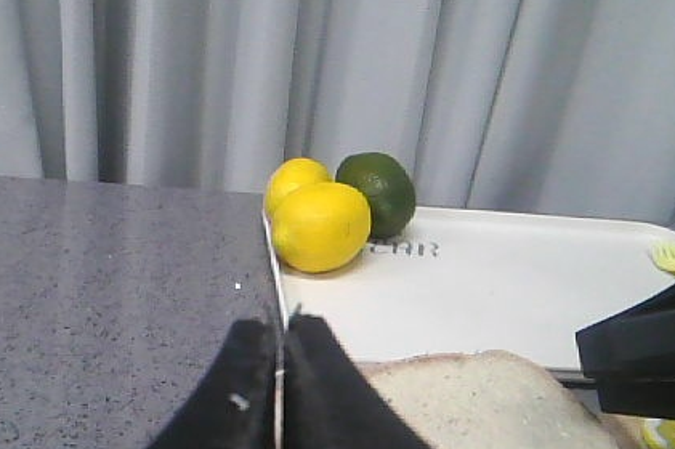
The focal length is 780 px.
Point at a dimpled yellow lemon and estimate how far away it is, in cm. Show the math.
Position in the image: (324, 220)
Endpoints: (273, 226), (369, 226)
Span in the image = 369 - 273 = 96 px
Physical span: about 7.1 cm
Distance = focal length * physical span / span in the image = 780 * 7.1 / 96 = 57.7 cm
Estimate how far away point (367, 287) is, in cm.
55.6
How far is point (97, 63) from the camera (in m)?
0.719
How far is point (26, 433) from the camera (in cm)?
37.6
